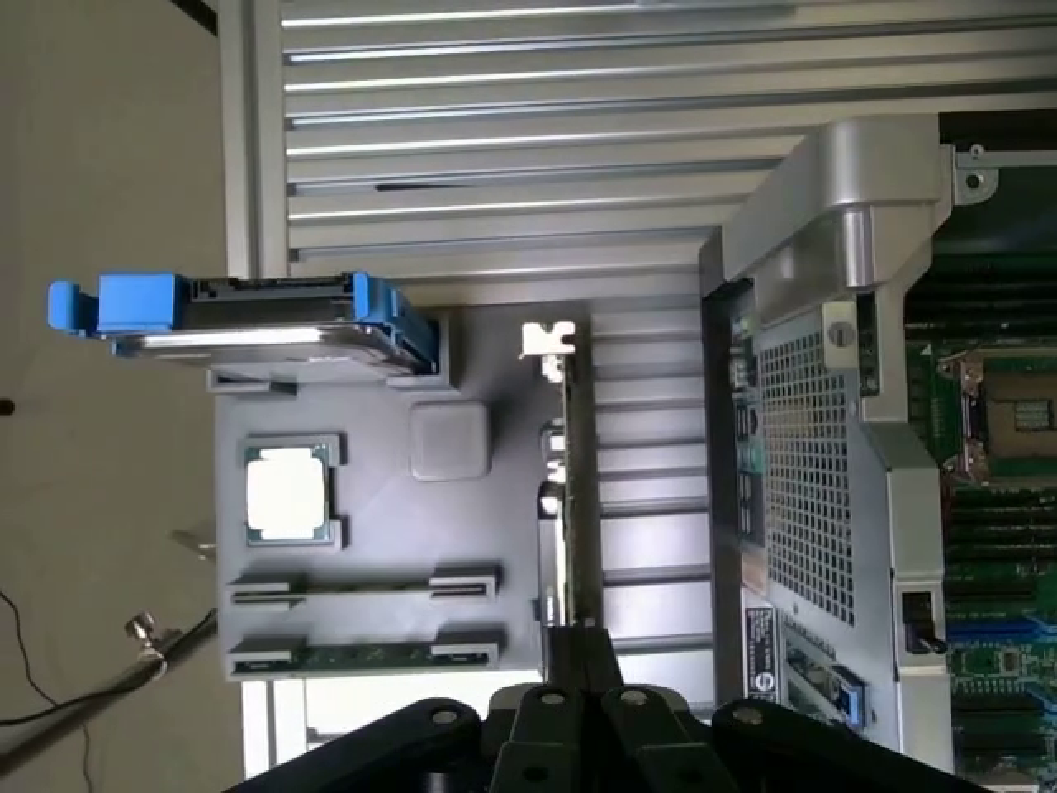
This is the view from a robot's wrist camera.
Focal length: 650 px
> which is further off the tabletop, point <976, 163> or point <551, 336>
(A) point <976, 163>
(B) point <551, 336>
A
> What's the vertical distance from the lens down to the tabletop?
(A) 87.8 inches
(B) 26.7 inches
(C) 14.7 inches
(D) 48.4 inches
C
